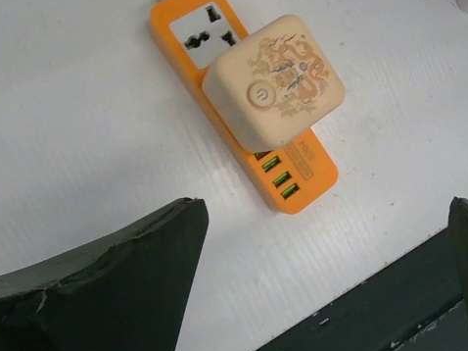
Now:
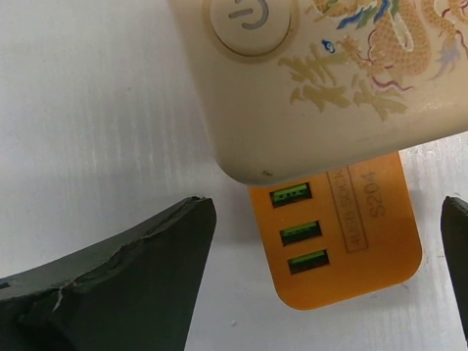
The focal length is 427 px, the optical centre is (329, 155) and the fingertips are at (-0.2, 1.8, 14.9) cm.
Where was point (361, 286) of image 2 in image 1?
[315, 195]
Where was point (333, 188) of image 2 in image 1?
[288, 153]
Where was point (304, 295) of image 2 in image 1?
[292, 207]
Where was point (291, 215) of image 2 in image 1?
[274, 173]
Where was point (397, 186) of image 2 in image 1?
[315, 142]
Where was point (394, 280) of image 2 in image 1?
[328, 187]
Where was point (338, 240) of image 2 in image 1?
[299, 176]
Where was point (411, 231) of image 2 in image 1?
[329, 161]
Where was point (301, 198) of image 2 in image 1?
[276, 163]
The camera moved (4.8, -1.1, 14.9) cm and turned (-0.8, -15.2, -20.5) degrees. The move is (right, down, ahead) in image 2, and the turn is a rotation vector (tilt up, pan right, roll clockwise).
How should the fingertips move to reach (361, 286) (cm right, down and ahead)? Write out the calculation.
In image 1: (315, 195)
Lens distortion: small
Corrected for the turn = (315, 195) rotated by (0.8, 15.2, 20.5) degrees = (415, 203)
Shift in y = 203 - 286 = -83 px
Pixels from centre = 203 - 155 = 48 px
Depth = (focal length * move down - pixels from centre * move ahead) / shift = (427 * (-1.1) - 48 * 14.9) / (-83) = (-469.7 - 715.2) / (-83) = -1184.9 / (-83) = 14.3 cm
Right of the camera = (x - centre x) * depth / focal length = (361 - 329) * 14.3 / 427 = 1.1 cm
Down from the camera = (y - centre y) * depth / focal length = (286 - 155) * 14.3 / 427 = 4.4 cm
From the fingertips = (right, down, depth) - fingertips = (1.1, 4.4, 14.3) - (-0.2, 1.8, 14.9) = (1.3, 2.6, -0.6) cm
Between the fingers? maybe
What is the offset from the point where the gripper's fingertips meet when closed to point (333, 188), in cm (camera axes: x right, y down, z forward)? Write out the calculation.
In image 1: (288, 153)
Lens distortion: small
Corrected for the turn = (288, 153) rotated by (0.8, 15.2, 20.5) degrees = (404, 153)
Shift in x = 404 - 333 = 71 px
Pixels from centre = 404 - 329 = 75 px
Depth = (focal length * move right - pixels from centre * move ahead) / shift = (427 * 4.8 - 75 * 14.9) / 71 = (2049.6 - 1117.5) / 71 = 932.1 / 71 = 13.1 cm
Right of the camera = (x - centre x) * depth / focal length = (333 - 329) * 13.1 / 427 = 0.1 cm
Down from the camera = (y - centre y) * depth / focal length = (188 - 155) * 13.1 / 427 = 1.0 cm
From the fingertips = (right, down, depth) - fingertips = (0.1, 1.0, 13.1) - (-0.2, 1.8, 14.9) = (0.3, -0.8, -1.8) cm
Between the fingers? no
